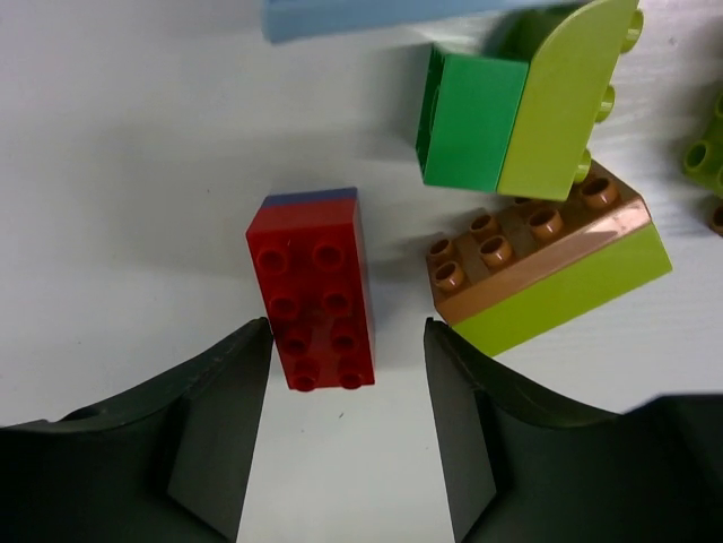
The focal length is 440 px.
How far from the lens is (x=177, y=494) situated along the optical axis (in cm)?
7.6

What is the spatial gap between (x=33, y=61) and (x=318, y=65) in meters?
0.084

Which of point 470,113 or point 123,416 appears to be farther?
point 470,113

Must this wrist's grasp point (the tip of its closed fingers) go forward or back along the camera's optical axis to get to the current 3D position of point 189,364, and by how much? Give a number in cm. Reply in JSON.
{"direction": "back", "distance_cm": 4.8}

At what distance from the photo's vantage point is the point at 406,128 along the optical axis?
0.137 metres

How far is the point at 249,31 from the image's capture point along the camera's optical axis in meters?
0.123

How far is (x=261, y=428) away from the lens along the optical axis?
0.213 metres

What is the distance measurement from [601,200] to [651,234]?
0.016 metres

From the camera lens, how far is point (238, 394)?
111mm

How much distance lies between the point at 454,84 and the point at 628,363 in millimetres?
148

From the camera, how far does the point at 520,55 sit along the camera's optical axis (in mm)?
106

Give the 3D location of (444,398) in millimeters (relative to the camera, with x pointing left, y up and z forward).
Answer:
(-20, -32, 111)

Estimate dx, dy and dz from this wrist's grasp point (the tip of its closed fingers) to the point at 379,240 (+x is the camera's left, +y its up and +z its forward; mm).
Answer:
(-11, 30, 8)

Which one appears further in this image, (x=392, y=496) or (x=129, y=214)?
(x=392, y=496)

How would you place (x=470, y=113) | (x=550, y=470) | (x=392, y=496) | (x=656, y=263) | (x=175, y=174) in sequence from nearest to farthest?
1. (x=550, y=470)
2. (x=470, y=113)
3. (x=656, y=263)
4. (x=175, y=174)
5. (x=392, y=496)

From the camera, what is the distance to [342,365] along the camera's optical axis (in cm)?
14.8

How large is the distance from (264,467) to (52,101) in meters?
0.186

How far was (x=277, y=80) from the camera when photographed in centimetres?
13.0

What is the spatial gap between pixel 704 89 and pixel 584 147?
0.179 ft

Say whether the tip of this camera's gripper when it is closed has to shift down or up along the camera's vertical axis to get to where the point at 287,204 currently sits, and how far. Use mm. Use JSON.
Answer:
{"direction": "up", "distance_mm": 40}

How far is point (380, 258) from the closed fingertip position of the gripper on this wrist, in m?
0.029

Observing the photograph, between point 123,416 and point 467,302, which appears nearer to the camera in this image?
point 123,416

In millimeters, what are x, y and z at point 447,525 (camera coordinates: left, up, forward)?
(-48, -146, 254)

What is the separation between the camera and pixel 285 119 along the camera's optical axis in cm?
13.6

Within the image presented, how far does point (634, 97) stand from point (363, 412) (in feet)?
0.526

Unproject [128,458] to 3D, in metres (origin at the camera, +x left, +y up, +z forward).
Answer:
(0.033, -0.026, 0.060)

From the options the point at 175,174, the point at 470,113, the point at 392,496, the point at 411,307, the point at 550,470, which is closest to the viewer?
the point at 550,470
